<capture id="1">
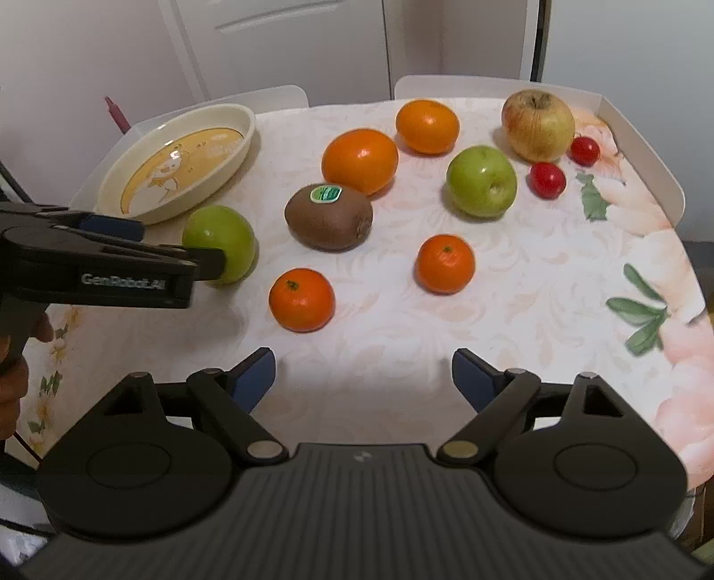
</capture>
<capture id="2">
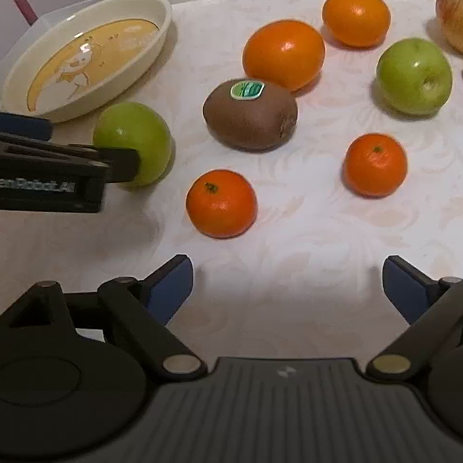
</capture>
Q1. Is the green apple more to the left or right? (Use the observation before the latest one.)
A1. left

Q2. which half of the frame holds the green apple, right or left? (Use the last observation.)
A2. left

